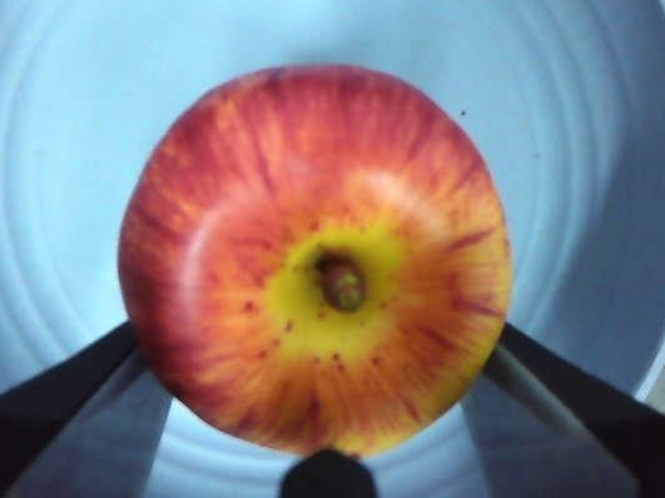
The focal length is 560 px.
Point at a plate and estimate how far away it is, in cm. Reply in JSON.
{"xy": [76, 21], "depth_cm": 15.3}
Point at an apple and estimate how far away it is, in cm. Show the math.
Location: (316, 264)
Edges: (118, 260), (509, 260)
Apparent size = 509 - 118 = 391 px
Real size ≈ 6.2 cm
Distance from the camera = focal length · real size / apparent size = 560 · 6.2 / 391 = 8.9 cm
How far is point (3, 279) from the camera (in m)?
0.153
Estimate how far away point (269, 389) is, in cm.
8.5
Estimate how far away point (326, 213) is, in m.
0.081
